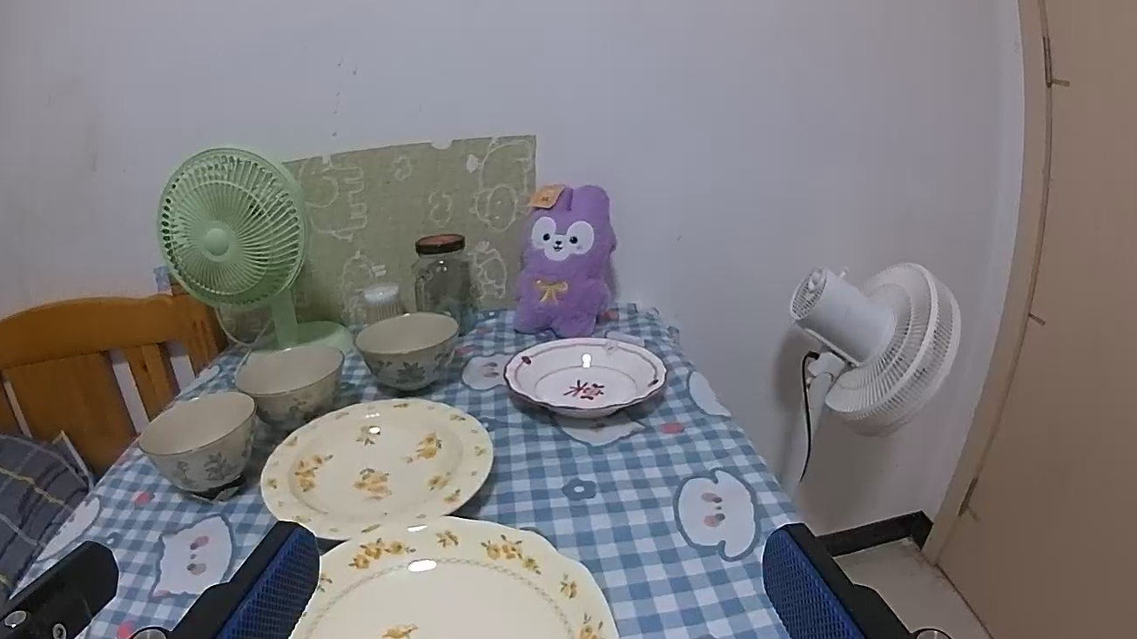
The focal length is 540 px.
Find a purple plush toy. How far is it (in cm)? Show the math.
Location: (561, 289)
Opposite edges: (523, 256), (607, 263)
Size in pixels = sqrt((607 - 523)^2 + (263 - 256)^2) = 84 px
True size ≈ 11.8 cm
Distance from the camera = focal length * true size / size in pixels = 540 * 11.8 / 84 = 75.9 cm
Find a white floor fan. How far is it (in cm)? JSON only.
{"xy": [890, 336], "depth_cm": 68.4}
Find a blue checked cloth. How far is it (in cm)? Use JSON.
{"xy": [662, 497], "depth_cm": 43.0}
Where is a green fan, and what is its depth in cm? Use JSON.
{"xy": [232, 214], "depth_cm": 53.9}
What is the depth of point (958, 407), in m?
1.010
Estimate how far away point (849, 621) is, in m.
0.074
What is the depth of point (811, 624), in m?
0.084
